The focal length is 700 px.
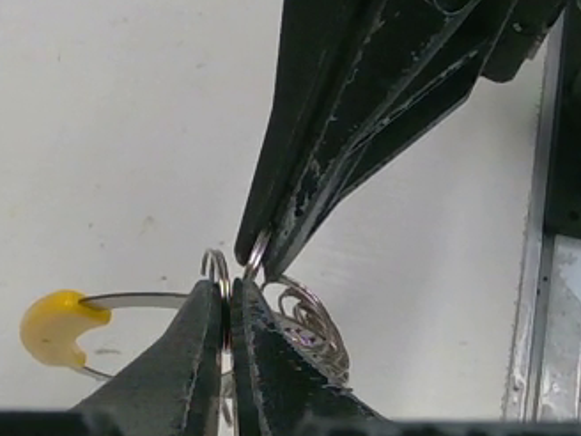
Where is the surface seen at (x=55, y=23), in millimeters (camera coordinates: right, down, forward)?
(-180, -149, 518)

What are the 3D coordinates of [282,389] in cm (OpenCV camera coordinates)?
(-0.1, 2.2, 8.8)

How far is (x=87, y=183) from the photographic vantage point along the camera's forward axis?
462mm

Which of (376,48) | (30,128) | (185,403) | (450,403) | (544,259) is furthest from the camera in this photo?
(30,128)

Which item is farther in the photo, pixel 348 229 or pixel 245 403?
pixel 348 229

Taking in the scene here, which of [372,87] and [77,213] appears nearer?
[372,87]

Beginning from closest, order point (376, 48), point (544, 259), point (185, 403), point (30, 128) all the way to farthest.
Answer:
point (185, 403)
point (376, 48)
point (544, 259)
point (30, 128)

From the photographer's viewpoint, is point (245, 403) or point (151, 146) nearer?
point (245, 403)

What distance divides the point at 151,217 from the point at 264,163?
303 millimetres

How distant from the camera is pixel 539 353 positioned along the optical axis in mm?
421

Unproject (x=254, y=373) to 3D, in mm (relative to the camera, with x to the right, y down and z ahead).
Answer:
(-5, 21, 93)

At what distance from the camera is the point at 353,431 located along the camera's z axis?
34 mm

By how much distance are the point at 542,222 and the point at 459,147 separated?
71 mm

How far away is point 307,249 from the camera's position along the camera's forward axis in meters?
0.44

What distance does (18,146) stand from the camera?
1.553 ft

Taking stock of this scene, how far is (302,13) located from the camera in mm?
146

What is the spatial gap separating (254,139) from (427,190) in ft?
0.40

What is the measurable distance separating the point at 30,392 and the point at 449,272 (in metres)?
0.26

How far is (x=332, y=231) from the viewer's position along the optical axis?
0.45m

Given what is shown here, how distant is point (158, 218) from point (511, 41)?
310mm

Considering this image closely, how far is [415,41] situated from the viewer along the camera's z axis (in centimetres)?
14.0

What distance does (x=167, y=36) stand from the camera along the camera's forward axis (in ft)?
1.69

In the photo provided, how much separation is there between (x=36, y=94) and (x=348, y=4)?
1.324ft
